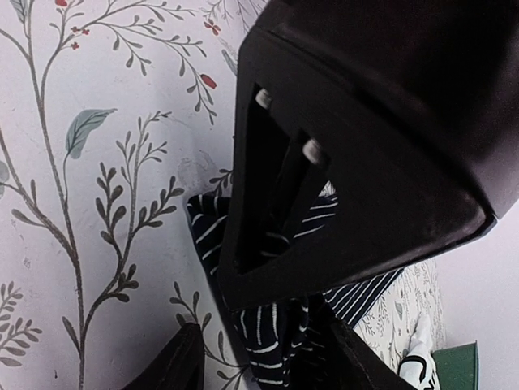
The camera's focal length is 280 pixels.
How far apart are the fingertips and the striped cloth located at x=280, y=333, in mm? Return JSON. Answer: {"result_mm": 18}
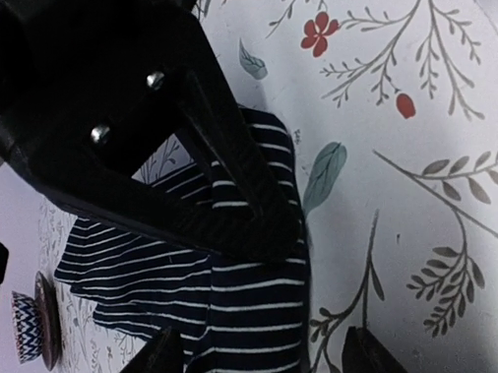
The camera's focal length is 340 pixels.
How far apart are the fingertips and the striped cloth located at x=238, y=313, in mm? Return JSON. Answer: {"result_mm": 13}
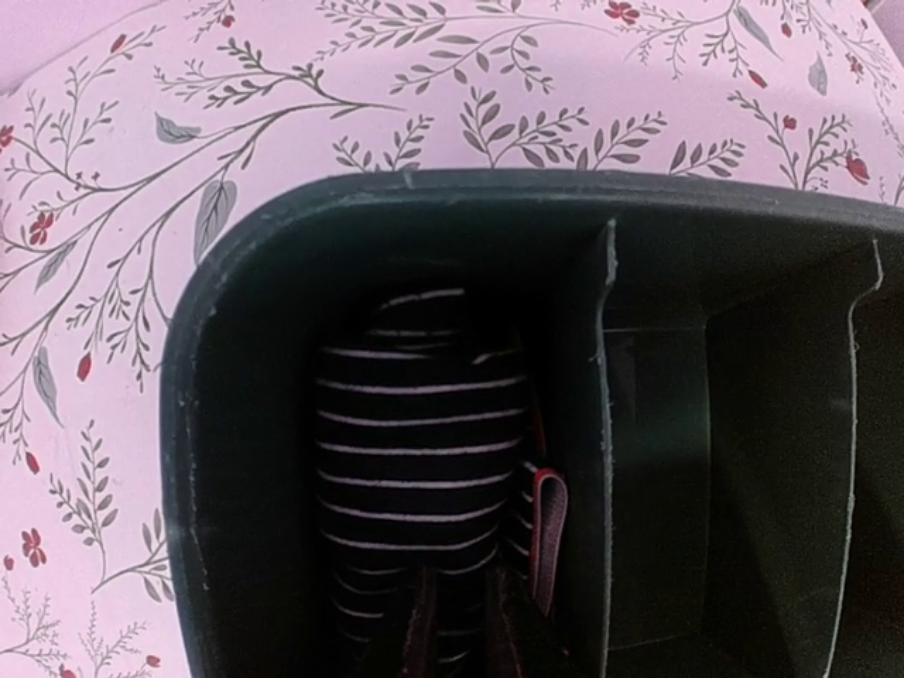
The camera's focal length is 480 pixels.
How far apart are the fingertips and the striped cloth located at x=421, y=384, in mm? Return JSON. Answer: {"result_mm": 43}
